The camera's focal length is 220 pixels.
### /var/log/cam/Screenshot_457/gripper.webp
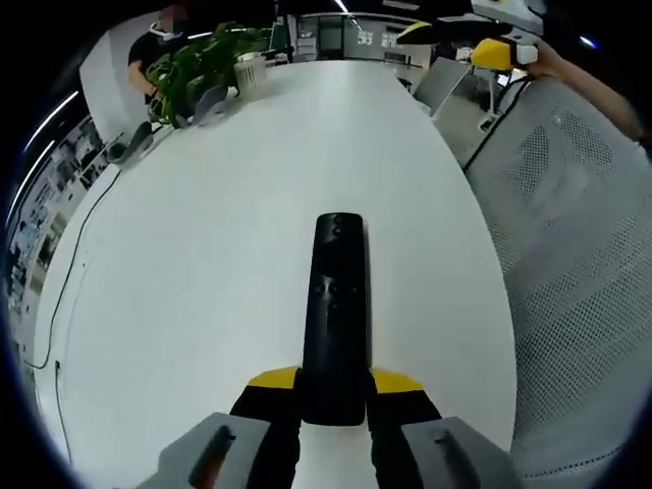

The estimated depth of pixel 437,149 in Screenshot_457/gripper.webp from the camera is 27.3 centimetres.
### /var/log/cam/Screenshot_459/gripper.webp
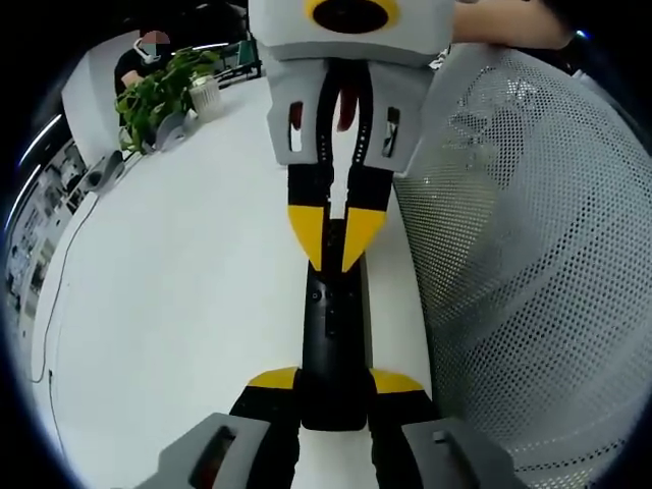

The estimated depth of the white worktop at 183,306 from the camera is 16.4 centimetres.
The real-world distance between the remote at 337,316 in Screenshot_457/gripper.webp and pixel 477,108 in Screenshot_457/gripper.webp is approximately 338.0 centimetres.
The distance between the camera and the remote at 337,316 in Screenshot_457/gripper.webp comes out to 12.5 centimetres.
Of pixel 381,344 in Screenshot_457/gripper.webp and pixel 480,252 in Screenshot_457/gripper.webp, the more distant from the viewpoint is pixel 480,252 in Screenshot_457/gripper.webp.
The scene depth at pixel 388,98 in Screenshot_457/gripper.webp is 38.7 centimetres.
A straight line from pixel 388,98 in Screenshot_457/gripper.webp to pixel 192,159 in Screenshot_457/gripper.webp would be 43.5 centimetres long.
